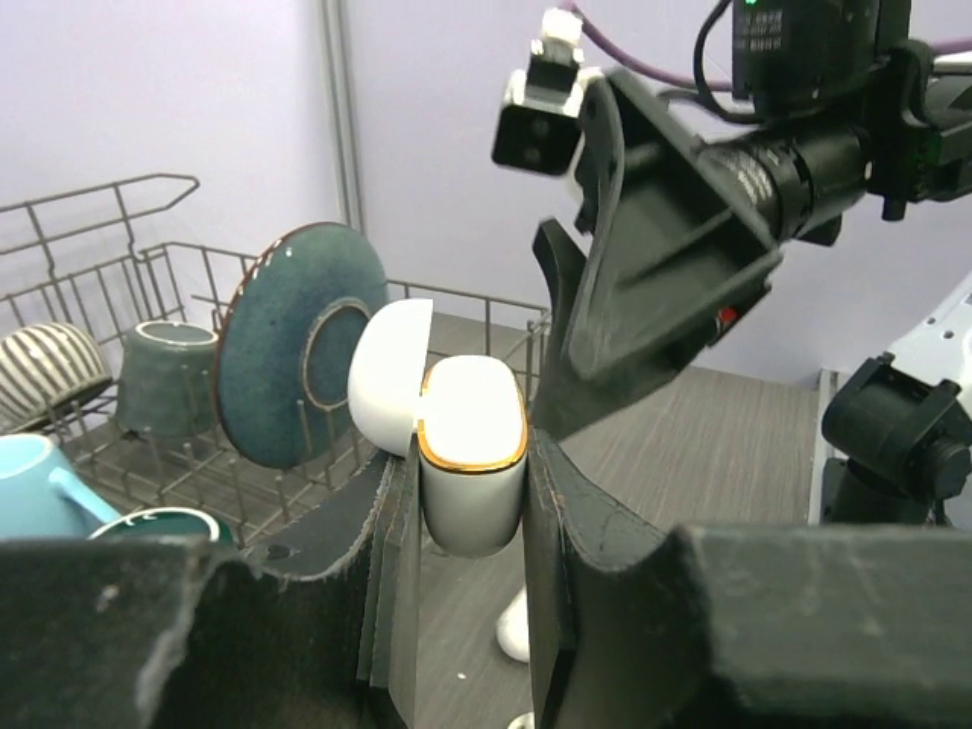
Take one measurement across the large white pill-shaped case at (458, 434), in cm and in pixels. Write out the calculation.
Physical span: about 5.6 cm
Edges: (376, 314), (519, 522)
Span in the image = sqrt((519 - 376)^2 + (522 - 314)^2) = 252 px
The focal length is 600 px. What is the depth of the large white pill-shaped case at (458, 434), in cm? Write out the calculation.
Distance from the camera = focal length * physical span / span in the image = 600 * 5.6 / 252 = 13.3 cm
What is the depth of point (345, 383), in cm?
50.8
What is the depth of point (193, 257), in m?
0.728
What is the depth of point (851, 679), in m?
0.030
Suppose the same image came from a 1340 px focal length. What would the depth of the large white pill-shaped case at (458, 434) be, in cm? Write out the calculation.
Distance from the camera = focal length * physical span / span in the image = 1340 * 5.6 / 252 = 29.8 cm
